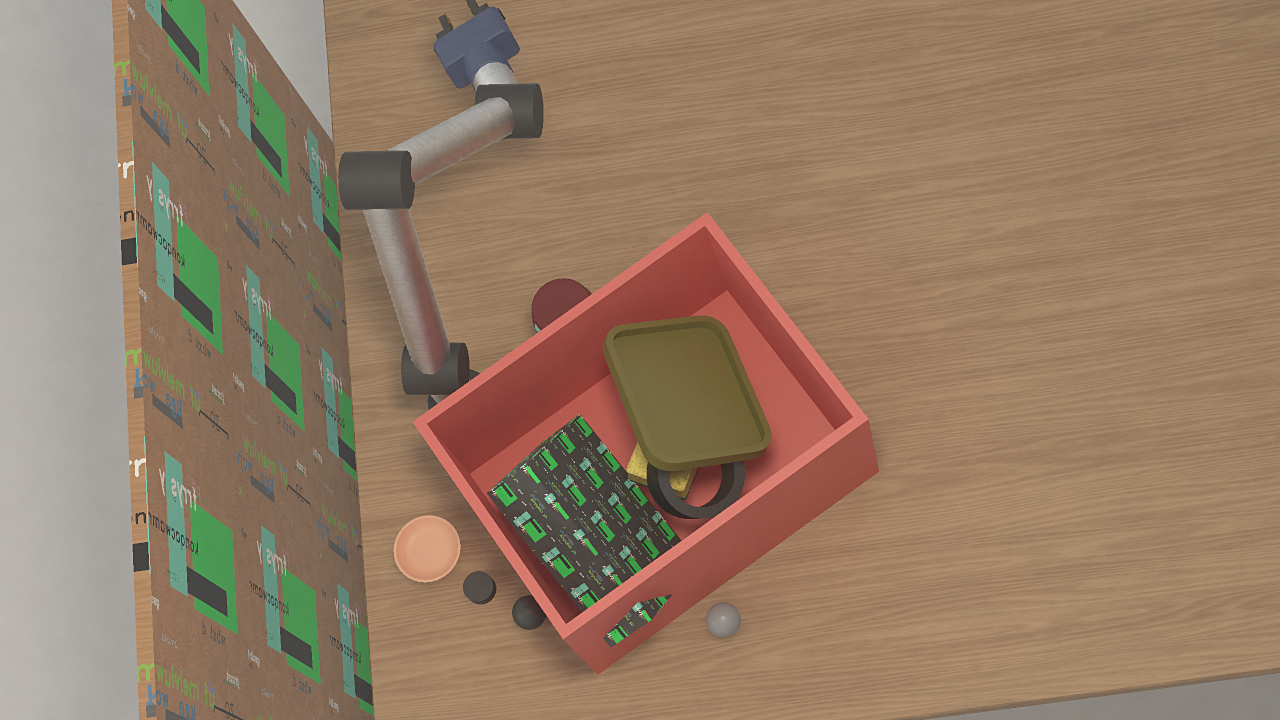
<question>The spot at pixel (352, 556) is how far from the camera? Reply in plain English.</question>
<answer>Maybe 3.56 metres.</answer>
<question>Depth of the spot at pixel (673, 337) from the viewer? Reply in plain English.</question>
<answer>About 2.60 metres.</answer>
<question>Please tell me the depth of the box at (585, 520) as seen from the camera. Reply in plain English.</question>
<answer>The box at (585, 520) sits about 2.51 metres away.</answer>
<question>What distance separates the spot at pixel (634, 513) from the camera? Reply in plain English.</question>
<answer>The camera is 2.59 metres from the spot at pixel (634, 513).</answer>
